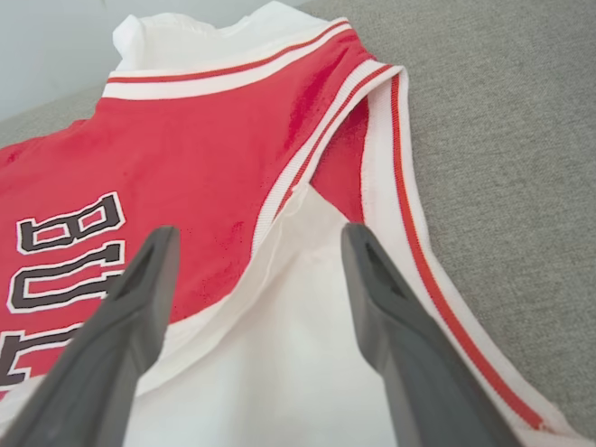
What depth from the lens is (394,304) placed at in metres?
0.084

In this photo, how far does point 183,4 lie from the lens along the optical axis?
450 millimetres

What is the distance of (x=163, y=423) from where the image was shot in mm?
142

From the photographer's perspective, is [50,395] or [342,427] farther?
[342,427]

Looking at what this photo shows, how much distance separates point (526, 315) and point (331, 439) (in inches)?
2.77

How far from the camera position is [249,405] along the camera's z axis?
139mm

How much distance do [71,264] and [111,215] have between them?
0.096 feet

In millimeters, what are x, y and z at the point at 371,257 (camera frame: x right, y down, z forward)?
(15, 7, 97)

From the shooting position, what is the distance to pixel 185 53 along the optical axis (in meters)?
0.261

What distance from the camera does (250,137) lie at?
214 mm

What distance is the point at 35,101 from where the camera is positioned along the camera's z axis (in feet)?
1.741

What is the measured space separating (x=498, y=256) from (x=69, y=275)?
17.8cm

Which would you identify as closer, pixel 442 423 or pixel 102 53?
pixel 442 423

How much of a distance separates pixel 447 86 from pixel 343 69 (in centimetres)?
4.8

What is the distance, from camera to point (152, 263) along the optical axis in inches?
3.66

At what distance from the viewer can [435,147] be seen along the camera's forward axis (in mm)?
186

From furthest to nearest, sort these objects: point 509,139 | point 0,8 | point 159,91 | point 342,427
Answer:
1. point 0,8
2. point 159,91
3. point 509,139
4. point 342,427

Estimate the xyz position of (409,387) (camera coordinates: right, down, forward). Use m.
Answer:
(0.017, 0.025, 0.072)

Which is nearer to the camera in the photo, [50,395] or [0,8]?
[50,395]

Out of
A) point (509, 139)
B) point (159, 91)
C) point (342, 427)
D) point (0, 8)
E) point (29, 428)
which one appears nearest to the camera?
point (29, 428)

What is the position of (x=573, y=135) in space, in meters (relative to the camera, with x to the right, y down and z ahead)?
(0.105, -0.034, 0.172)

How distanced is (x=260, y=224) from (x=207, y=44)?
144mm

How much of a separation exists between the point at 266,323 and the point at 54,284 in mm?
112
